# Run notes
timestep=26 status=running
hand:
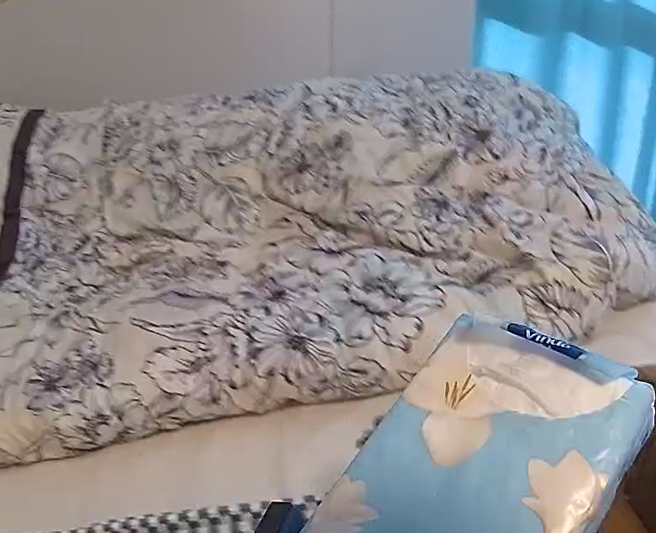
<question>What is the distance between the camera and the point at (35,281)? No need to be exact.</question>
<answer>It's about 693 mm away.</answer>
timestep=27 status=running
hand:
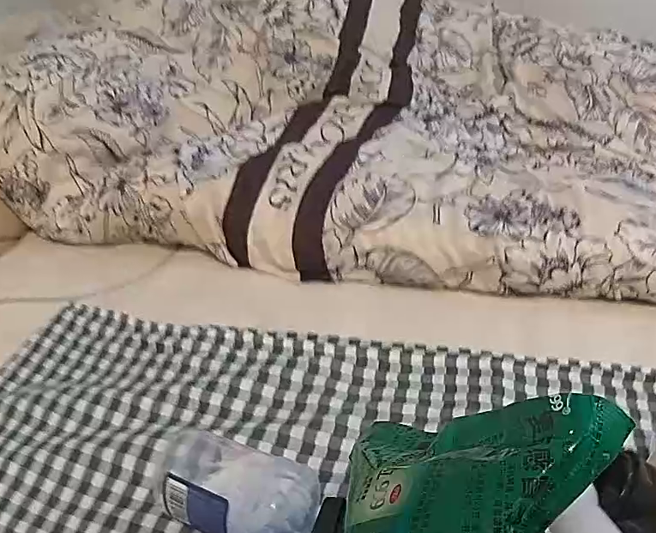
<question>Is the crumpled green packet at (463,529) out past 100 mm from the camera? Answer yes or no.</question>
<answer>no</answer>
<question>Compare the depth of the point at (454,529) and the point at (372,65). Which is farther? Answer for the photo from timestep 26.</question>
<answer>Farther: the point at (372,65)</answer>
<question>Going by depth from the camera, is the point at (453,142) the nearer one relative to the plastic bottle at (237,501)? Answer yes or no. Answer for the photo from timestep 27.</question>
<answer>no</answer>
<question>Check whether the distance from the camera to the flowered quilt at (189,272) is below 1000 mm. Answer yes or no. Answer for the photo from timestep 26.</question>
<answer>yes</answer>
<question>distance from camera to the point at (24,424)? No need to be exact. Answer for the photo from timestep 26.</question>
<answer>I'd estimate 472 mm.</answer>
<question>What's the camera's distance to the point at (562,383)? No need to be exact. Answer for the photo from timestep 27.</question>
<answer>Close to 381 mm.</answer>
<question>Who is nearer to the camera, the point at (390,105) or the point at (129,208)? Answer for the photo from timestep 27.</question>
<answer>The nearer one is the point at (129,208).</answer>
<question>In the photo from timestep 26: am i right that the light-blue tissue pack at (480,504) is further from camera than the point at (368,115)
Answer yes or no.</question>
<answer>no</answer>
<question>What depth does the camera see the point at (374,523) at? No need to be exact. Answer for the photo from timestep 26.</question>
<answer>It's roughly 86 mm from the lens.</answer>
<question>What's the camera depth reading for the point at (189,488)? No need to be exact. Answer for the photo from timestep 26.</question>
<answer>Close to 441 mm.</answer>
